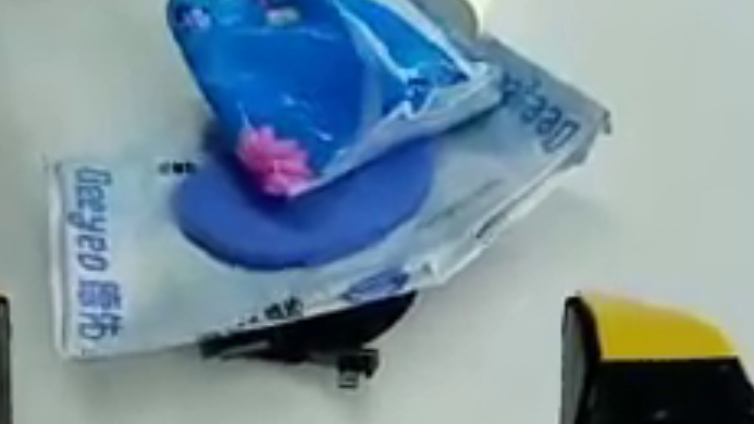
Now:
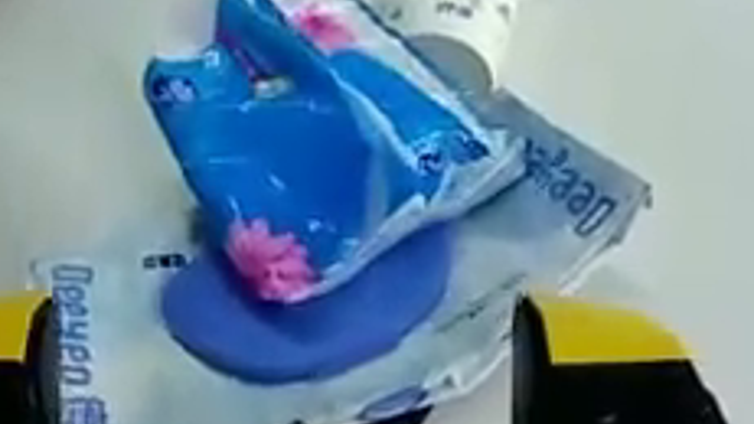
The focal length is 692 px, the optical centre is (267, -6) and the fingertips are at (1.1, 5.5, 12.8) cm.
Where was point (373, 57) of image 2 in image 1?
out of view
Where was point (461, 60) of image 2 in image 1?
[450, 4]
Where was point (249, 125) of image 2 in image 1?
[260, 48]
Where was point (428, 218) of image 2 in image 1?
[415, 131]
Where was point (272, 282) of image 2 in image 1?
[276, 177]
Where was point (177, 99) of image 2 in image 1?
[197, 24]
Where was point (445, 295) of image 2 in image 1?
[427, 197]
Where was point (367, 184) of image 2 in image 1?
[362, 98]
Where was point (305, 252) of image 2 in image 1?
[305, 156]
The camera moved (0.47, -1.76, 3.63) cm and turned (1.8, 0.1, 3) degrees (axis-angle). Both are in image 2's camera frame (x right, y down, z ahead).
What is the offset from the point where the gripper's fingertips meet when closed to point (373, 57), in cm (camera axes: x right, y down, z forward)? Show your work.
Same point in image 1: out of view, so can't triangulate
Depth: about 27.2 cm
Right of the camera = (x - centre x) * depth / focal length = (373 - 267) * 27.2 / 692 = 4.2 cm
Down from the camera = (y - centre y) * depth / focal length = (57 - (-6)) * 27.2 / 692 = 2.5 cm
Offset = (right, down, depth) - fingertips = (4.2, 2.5, 27.2) - (1.1, 5.5, 12.8) = (3.1, -3.0, 14.4) cm
Would closing now pinch that exact spot? no
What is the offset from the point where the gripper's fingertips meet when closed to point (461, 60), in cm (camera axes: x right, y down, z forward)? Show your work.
Same point in image 1: (450, 4)
Lens distortion: small
Without the rotation = (450, 4) rotated by (-1.8, -0.1, -3) degrees = (450, 16)
Shift in y = 16 - 60 = -44 px
Pixels from centre = 16 - (-6) = 22 px
Depth = (focal length * move down - pixels from centre * move ahead) / shift = (692 * (-1.76) - 22 * 3.63) / (-44) = (-1217.92 - 79.86) / (-44) = -1297.78 / (-44) = 29.5 cm
Right of the camera: about 8.5 cm
Down from the camera: about 2.9 cm
Offset = (right, down, depth) - fingertips = (8.5, 2.9, 29.5) - (1.1, 5.5, 12.8) = (7.4, -2.6, 16.7) cm
Would closing now pinch that exact spot? no
